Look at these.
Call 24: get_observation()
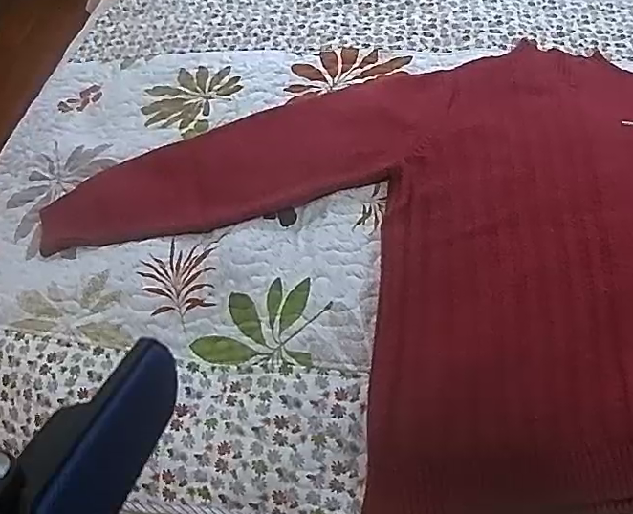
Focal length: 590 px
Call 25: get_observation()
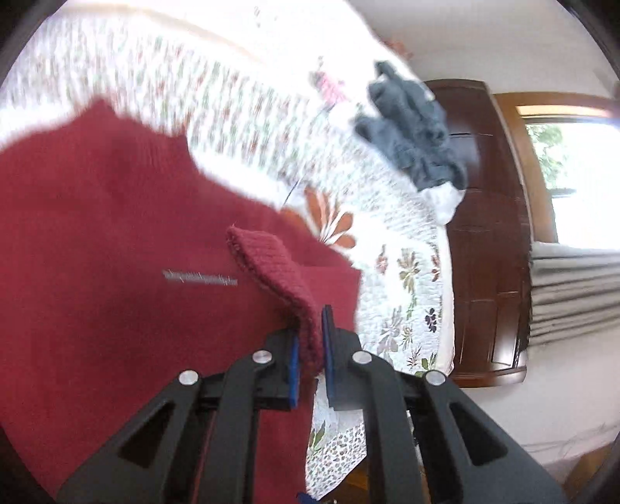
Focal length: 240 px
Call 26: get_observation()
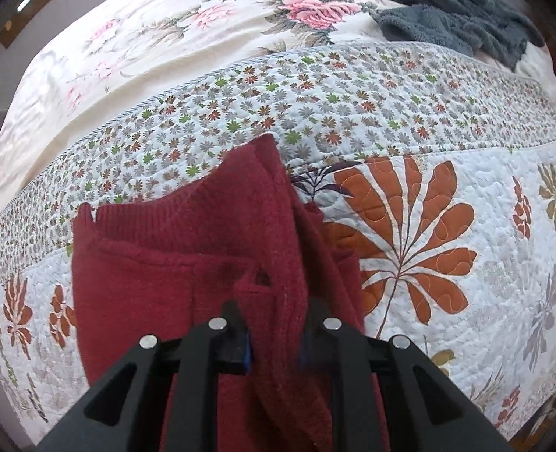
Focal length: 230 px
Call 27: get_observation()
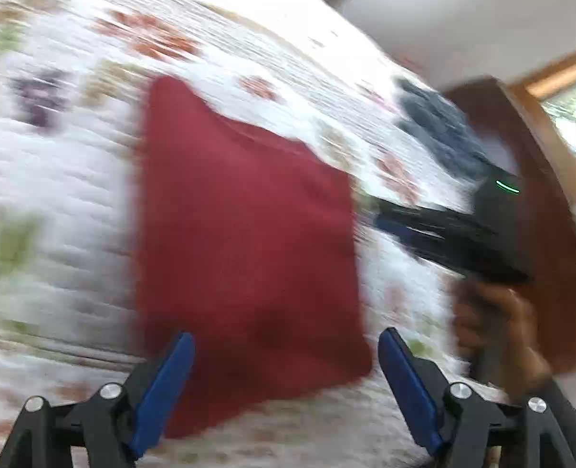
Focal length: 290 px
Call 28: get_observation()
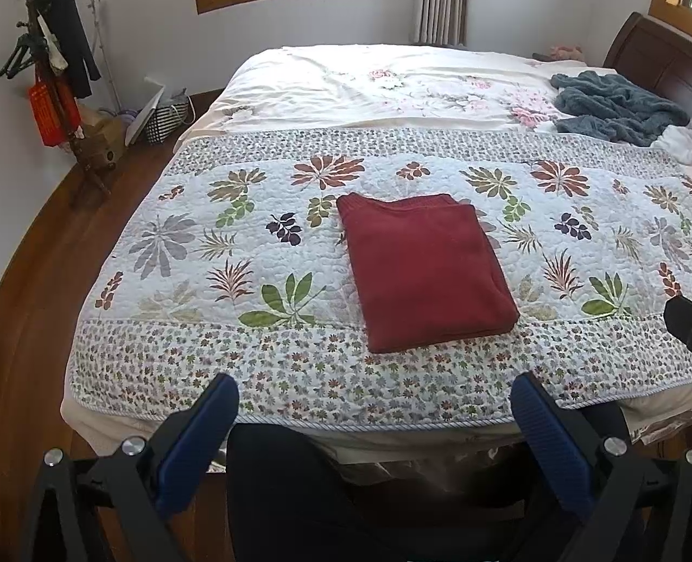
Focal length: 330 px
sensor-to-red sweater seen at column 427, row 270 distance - 48 centimetres
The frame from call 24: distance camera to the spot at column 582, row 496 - 41 centimetres
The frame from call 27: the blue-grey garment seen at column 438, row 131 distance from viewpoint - 100 centimetres
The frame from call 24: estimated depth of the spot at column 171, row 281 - 58 centimetres
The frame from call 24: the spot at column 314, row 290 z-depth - 55 centimetres
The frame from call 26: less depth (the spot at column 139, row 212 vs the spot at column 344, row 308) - the spot at column 344, row 308
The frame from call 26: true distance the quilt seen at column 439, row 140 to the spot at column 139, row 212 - 29 centimetres
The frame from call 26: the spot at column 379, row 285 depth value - 15 centimetres
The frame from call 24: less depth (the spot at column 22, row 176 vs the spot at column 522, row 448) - the spot at column 522, row 448
